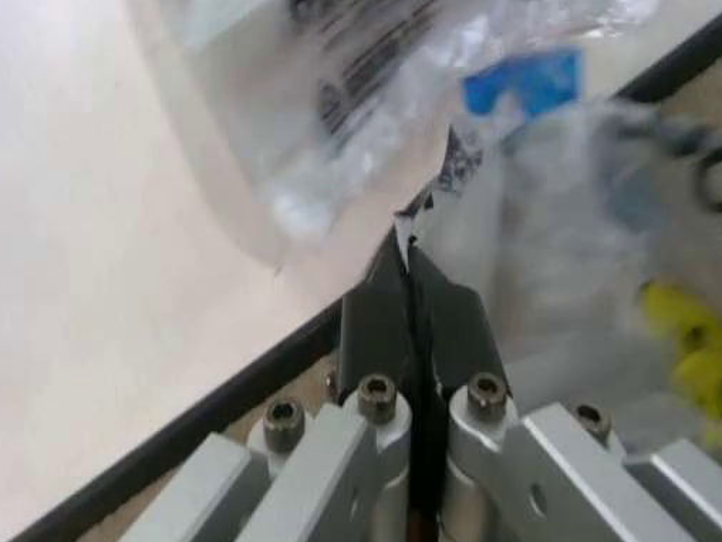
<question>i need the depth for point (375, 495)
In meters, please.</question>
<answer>roughly 0.084 m</answer>
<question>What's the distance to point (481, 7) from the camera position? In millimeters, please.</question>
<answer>roughly 342 mm</answer>
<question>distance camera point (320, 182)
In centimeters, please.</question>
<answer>roughly 32.8 cm</answer>
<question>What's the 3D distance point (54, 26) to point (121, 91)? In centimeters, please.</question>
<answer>roughly 4.3 cm</answer>
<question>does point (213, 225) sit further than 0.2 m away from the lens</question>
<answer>yep</answer>
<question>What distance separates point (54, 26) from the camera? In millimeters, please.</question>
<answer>roughly 260 mm</answer>
